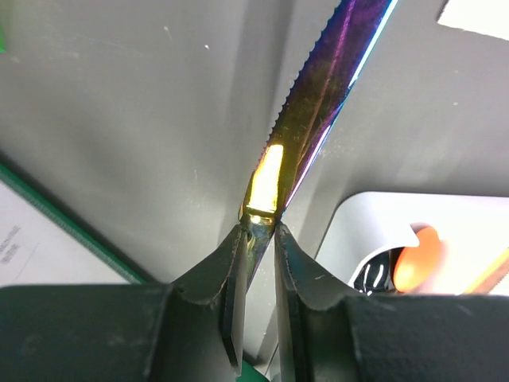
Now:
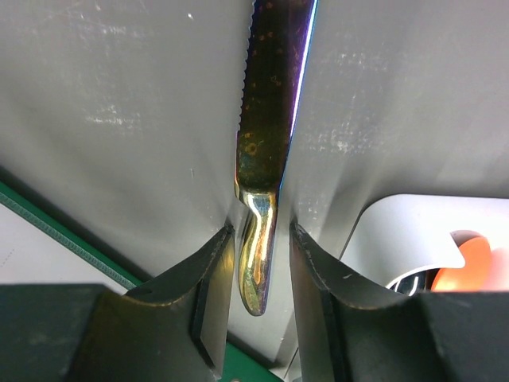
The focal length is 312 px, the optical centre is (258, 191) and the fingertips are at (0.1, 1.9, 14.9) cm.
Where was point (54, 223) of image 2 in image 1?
[68, 220]
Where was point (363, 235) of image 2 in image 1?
[339, 226]
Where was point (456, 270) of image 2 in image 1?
[415, 250]
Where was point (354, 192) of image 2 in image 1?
[331, 189]
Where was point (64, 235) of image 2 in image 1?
[77, 232]
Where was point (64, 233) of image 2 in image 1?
[77, 230]
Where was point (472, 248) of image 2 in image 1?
[425, 236]
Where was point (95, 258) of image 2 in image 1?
[103, 254]
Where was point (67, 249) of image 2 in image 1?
[81, 245]
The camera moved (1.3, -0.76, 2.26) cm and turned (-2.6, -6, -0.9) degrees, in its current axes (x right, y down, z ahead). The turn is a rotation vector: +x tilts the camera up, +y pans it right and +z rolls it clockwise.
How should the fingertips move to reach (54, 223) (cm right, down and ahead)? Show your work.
In image 1: (68, 220)
Lens distortion: small
Corrected for the turn = (68, 220) rotated by (2.6, 6, 0.9) degrees = (110, 202)
Shift in x = 110 - 54 = 56 px
Pixels from centre = 110 - 258 = -148 px
Depth = (focal length * move right - pixels from centre * move ahead) / shift = (312 * 1.3 - (-148) * 2.26) / 56 = (405.6 - (-334.48)) / 56 = 740.08 / 56 = 13.2 cm
Right of the camera ~ -8.8 cm
Down from the camera ~ 1.4 cm
From the fingertips = (right, down, depth) - fingertips = (-8.8, 1.4, 13.2) - (0.1, 1.9, 14.9) = (-8.9, -0.5, -1.7) cm
Between the fingers? no
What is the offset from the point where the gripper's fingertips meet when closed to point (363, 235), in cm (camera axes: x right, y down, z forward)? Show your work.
In image 1: (339, 226)
Lens distortion: small
Corrected for the turn = (339, 226) rotated by (2.6, 6, 0.9) degrees = (374, 214)
Shift in y = 214 - 235 = -21 px
Pixels from centre = 214 - 191 = 23 px
Depth = (focal length * move down - pixels from centre * move ahead) / shift = (312 * (-0.76) - 23 * 2.26) / (-21) = (-237.12 - 51.98) / (-21) = -289.1 / (-21) = 13.8 cm
Right of the camera = (x - centre x) * depth / focal length = (363 - 258) * 13.8 / 312 = 4.6 cm
Down from the camera = (y - centre y) * depth / focal length = (235 - 191) * 13.8 / 312 = 1.9 cm
From the fingertips = (right, down, depth) - fingertips = (4.6, 1.9, 13.8) - (0.1, 1.9, 14.9) = (4.5, 0.0, -1.1) cm
Between the fingers? maybe
